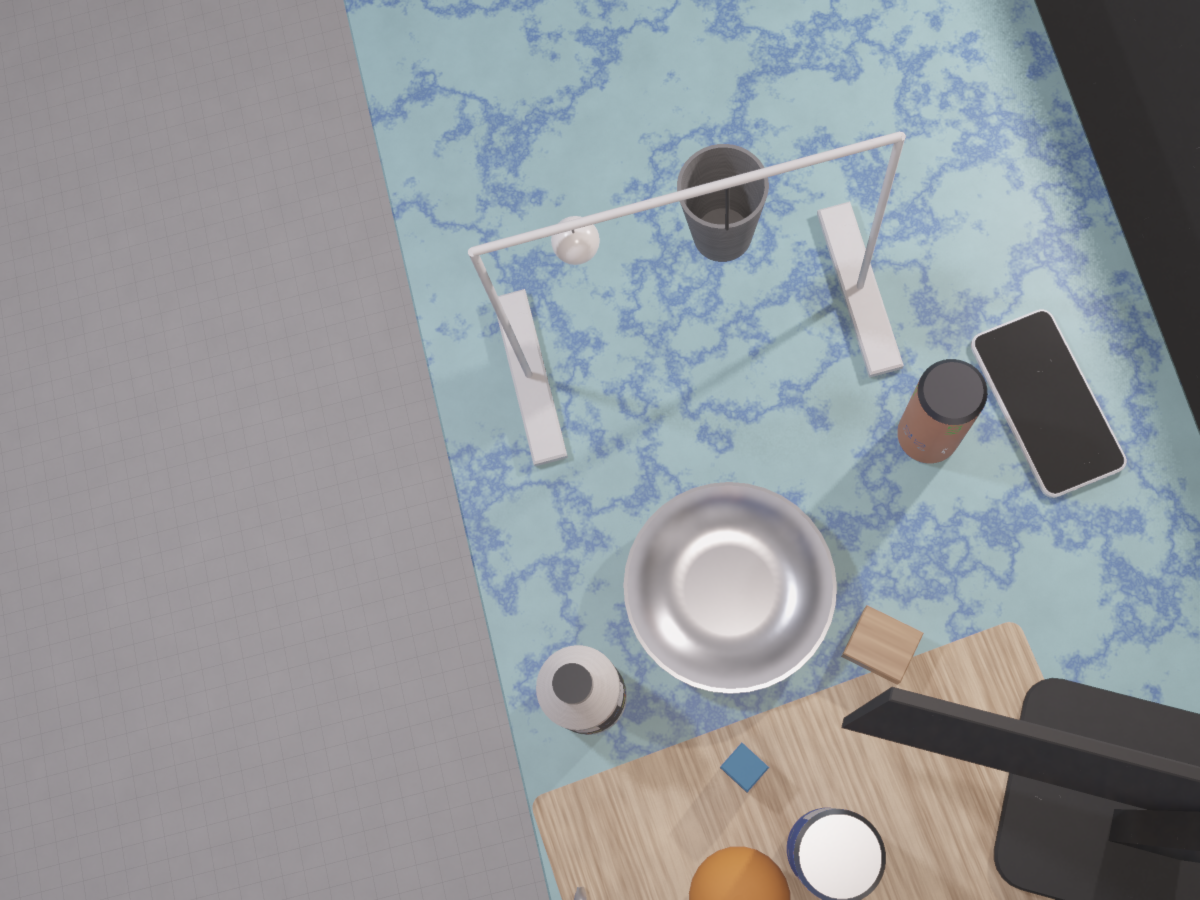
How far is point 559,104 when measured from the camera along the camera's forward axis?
4.222 ft

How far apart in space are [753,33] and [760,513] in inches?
18.20

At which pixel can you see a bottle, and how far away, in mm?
(581, 690), 1021 mm

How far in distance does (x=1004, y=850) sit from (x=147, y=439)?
1475 millimetres

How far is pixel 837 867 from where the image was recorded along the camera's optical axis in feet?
3.230

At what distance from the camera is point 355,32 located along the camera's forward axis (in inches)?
52.14

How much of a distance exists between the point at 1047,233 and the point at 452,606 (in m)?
1.079

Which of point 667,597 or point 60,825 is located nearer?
point 667,597

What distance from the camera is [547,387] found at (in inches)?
47.54

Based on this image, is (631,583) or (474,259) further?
(631,583)

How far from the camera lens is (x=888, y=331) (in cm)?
119.3

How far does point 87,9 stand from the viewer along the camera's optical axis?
7.546 feet

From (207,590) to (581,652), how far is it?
1.131 metres

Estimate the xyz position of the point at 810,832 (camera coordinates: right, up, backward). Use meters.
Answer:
(0.152, -0.276, -0.992)

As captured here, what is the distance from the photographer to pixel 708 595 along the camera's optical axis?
115.8 cm

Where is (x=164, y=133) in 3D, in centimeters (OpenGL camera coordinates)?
(-70.8, 51.4, -223.0)

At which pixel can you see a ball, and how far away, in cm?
(576,244), 94.9 cm

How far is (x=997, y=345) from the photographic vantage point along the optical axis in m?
1.186

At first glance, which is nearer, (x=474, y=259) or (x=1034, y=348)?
(x=474, y=259)
